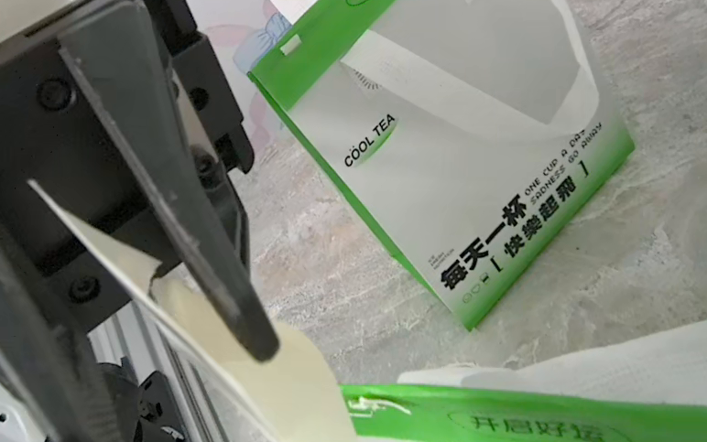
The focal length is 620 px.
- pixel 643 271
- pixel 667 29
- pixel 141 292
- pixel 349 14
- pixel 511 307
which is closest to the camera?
pixel 141 292

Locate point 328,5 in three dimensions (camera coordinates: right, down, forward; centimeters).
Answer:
(-1.7, -12.4, 36.3)

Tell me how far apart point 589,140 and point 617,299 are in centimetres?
11.3

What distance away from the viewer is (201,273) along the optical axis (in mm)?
100

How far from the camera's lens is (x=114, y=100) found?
11.2 centimetres

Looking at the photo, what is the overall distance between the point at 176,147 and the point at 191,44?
0.245 ft

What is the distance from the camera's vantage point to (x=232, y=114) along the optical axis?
0.597 ft

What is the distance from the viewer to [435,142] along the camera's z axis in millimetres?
422

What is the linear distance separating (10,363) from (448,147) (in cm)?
36.4

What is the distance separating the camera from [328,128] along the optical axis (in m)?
0.391

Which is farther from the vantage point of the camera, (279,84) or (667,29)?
(667,29)

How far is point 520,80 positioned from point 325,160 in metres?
0.134

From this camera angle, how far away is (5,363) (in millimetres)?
91

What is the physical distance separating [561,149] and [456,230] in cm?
10.3

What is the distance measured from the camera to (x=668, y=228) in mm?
485

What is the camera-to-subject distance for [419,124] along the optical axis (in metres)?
0.412

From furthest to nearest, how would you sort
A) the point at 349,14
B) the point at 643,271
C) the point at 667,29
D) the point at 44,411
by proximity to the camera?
the point at 667,29
the point at 643,271
the point at 349,14
the point at 44,411

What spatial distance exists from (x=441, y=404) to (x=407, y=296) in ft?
1.193

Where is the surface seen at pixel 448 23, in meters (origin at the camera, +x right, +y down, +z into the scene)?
(0.060, -0.120, 0.389)

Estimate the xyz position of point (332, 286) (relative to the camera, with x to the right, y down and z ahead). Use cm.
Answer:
(-2.3, 5.7, 61.3)

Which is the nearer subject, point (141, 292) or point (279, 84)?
point (141, 292)

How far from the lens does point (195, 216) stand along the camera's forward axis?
10.0 cm

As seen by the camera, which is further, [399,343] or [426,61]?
[399,343]
